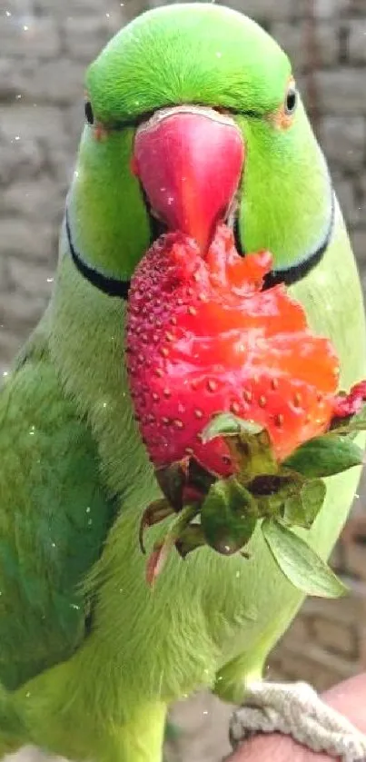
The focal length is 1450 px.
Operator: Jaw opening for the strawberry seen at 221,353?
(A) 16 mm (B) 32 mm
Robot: (B)
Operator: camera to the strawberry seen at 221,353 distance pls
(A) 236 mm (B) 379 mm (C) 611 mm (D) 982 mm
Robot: (A)
